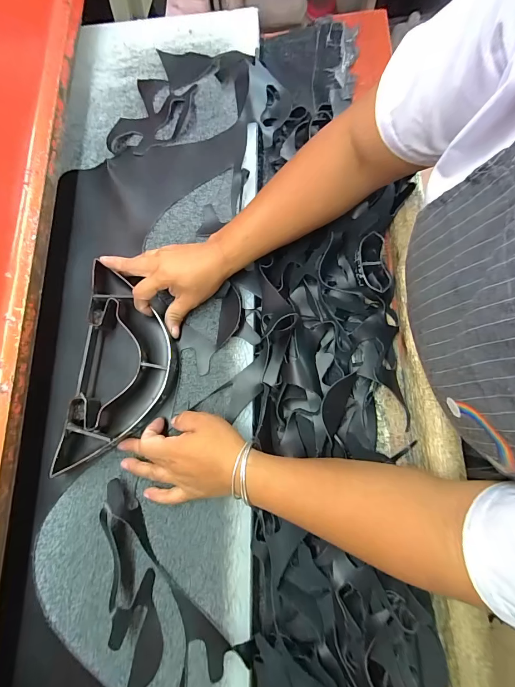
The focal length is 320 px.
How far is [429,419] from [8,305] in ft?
1.65

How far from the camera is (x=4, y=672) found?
1.128 feet

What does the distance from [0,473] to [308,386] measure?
0.35m

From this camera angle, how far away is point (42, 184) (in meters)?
0.41

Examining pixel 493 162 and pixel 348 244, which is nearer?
pixel 493 162

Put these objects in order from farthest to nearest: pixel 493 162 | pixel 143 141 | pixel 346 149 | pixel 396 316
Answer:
pixel 143 141 → pixel 396 316 → pixel 346 149 → pixel 493 162

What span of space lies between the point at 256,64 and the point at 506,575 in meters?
0.67

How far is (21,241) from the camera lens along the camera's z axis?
1.285 ft

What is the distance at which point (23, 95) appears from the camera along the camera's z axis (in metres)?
0.50

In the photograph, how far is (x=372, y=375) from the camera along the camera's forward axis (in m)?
0.39

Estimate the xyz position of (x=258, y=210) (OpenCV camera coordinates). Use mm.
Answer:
(1, -158, 379)

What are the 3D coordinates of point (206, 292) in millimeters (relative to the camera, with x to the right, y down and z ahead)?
(-63, -62, 394)

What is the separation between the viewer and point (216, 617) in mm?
360

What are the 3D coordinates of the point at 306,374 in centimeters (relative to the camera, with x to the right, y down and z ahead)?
(6.0, 3.8, 39.8)

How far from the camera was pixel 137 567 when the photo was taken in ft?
1.23

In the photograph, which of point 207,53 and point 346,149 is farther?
point 207,53

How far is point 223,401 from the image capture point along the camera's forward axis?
15.99 inches

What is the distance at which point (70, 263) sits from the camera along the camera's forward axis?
504 mm

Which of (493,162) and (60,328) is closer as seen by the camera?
(493,162)

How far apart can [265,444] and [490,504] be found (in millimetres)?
237

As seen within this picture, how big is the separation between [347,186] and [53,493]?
506 mm

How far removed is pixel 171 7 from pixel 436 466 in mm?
1983

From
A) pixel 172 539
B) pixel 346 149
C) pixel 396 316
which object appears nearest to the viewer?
pixel 346 149
